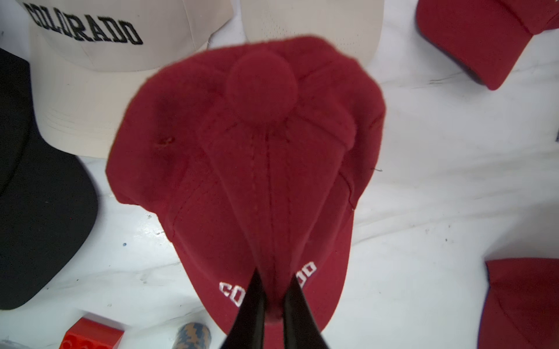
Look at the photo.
(1) In the horizontal range covered by the maroon cap located at 245,150 and the cream fabric cap located at 346,22, is the maroon cap located at 245,150 at the left or right end?
[1] left
[2] right
Solution: [1] left
(2) For a time-of-flight sensor at the lens, would the maroon cap located at 245,150 or the cream fabric cap located at 346,22 return its echo later? Select the cream fabric cap located at 346,22 or the maroon cap located at 245,150.
[1] the maroon cap
[2] the cream fabric cap
Solution: [2] the cream fabric cap
